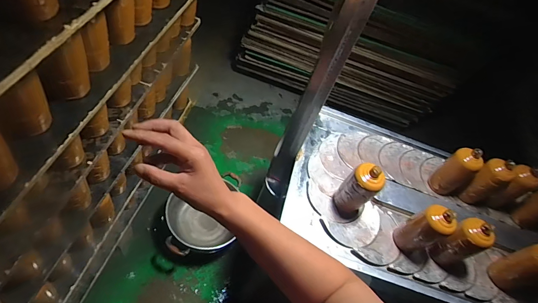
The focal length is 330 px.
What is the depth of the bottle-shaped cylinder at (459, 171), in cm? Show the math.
Endpoints: (434, 192), (479, 149)
Actual span ≈ 19.8 cm
Apparent span = √((479 − 434)² + (192 − 149)²) = 62 px
Depth = focal length × actual span / apparent span = 330 × 19.8 / 62 = 105.4 cm
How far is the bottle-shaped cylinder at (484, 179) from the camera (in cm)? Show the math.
Endpoints: (507, 161), (470, 204)
Actual span ≈ 18.0 cm
Apparent span = √((507 − 470)² + (204 − 161)²) = 57 px
Depth = focal length × actual span / apparent span = 330 × 18.0 / 57 = 104.2 cm
